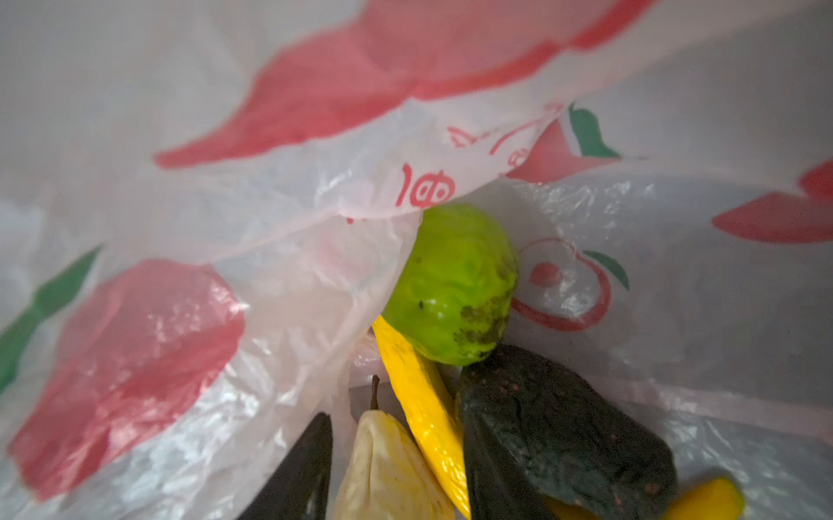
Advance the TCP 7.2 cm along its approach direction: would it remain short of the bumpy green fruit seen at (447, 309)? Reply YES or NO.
NO
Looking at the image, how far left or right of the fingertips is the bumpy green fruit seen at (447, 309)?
Right by 1.7 cm
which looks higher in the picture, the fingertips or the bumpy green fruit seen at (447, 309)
The bumpy green fruit seen at (447, 309)
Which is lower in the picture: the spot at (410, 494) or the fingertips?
The spot at (410, 494)
